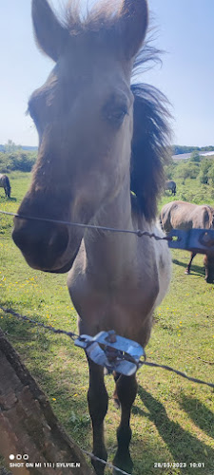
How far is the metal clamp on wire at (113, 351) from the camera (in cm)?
110.7
